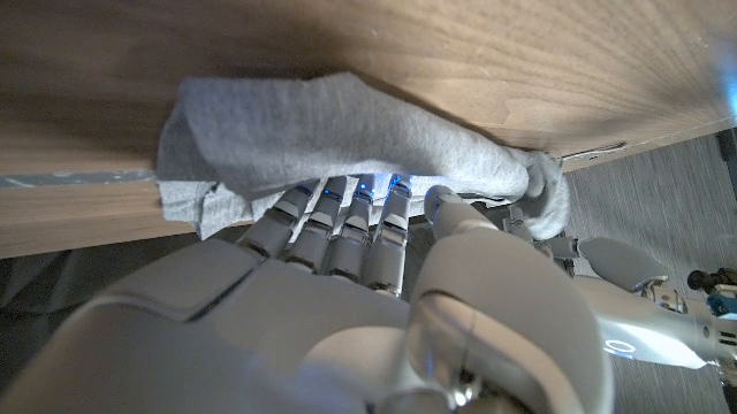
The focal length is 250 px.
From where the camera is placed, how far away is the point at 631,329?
0.20 metres

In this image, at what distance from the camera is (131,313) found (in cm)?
5.2

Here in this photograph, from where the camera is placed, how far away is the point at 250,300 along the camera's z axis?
2.40 inches

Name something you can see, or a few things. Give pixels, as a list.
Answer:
- shorts (335, 115)

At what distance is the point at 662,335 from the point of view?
0.19 meters

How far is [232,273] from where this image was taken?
66 millimetres

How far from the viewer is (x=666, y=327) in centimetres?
19.4

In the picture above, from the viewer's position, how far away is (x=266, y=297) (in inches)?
2.46

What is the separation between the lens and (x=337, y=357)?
55mm
